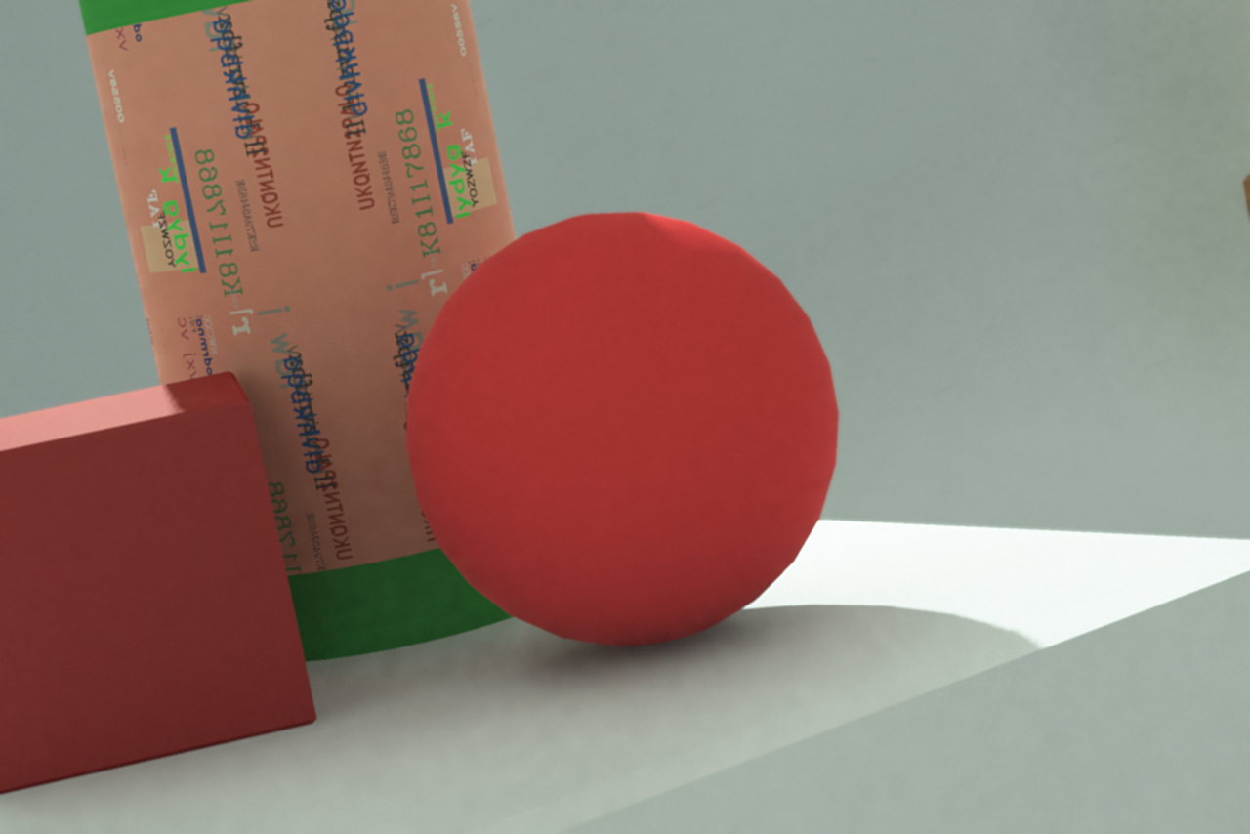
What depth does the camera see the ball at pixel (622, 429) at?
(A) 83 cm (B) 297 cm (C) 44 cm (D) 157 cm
C

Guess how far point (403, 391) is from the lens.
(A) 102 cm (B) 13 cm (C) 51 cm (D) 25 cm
C

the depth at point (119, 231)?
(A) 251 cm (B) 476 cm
B

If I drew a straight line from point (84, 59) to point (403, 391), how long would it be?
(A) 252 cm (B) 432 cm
B

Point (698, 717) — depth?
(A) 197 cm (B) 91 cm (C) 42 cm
C

